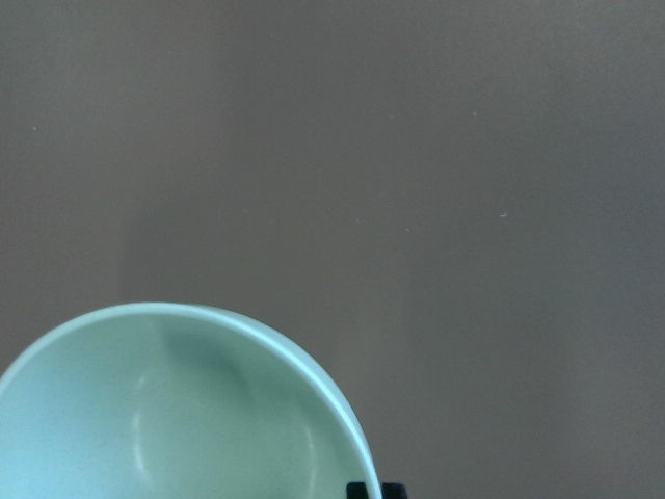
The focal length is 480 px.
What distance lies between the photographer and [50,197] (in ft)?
1.091

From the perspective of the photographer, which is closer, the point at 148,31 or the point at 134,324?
the point at 134,324

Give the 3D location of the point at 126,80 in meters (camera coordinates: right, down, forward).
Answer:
(-0.138, -0.111, 0.318)

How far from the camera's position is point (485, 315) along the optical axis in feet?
0.813

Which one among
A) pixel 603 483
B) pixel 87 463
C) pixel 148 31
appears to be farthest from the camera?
pixel 148 31

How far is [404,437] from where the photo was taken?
0.843 ft

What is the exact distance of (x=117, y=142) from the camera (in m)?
0.318

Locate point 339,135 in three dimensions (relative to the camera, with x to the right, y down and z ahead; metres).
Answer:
(0.003, -0.064, 0.275)

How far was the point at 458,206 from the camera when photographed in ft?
0.834

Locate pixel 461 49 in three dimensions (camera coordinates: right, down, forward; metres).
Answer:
(0.068, -0.106, 0.257)

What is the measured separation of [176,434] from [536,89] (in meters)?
0.236

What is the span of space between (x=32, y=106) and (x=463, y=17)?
0.973 feet

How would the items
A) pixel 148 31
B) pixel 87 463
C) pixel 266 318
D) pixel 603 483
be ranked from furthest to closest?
1. pixel 148 31
2. pixel 266 318
3. pixel 603 483
4. pixel 87 463

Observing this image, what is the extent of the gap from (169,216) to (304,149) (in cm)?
9.8

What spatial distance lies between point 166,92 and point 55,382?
0.639ft

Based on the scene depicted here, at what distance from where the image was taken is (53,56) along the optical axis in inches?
13.26

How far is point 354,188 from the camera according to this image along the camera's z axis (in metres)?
0.271

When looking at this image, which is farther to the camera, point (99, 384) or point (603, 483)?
point (603, 483)

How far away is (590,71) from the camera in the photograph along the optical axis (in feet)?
0.783

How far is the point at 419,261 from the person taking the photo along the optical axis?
25.9cm

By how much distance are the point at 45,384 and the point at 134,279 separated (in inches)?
5.07

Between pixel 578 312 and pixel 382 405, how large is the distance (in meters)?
0.111

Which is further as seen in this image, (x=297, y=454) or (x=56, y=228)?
(x=56, y=228)
